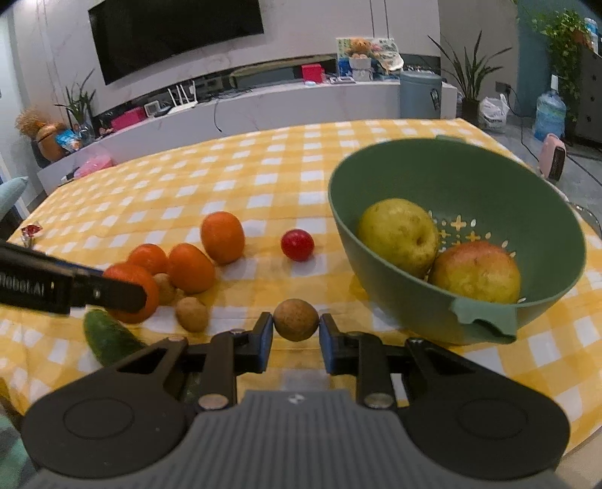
### Pixel <374, 271> nearer to the lens than the cucumber located at <107, 339>? (Y/N)
Y

### How far is the yellow apple located at <399, 235> located from the green colander bowl located at <376, 278>? I need it in metres. Roughly is fine. Digits only.
0.05

### How far into the scene is the red-yellow apple located at <476, 273>, counting from the camera? I need it in metres. Roughly is fine. Digits only.
0.15

### How far is it from the cucumber located at <107, 339> over to the small brown round fruit located at <296, 320>? I need it in metres. Roughly is fine. Digits only.
0.15

### is the green colander bowl located at <376, 278> closer than 0.08m to the camera
(Y/N)
N

### distance camera pixel <72, 194>
I need it in metres. Roughly is fine. Digits only.
0.53

### Is the small brown round fruit located at <296, 320> set back farther from the camera than the yellow apple located at <399, 235>? (Y/N)
N

### Estimate depth: pixel <325, 215>. I need it in metres. Roughly is fine. Digits only.
0.30

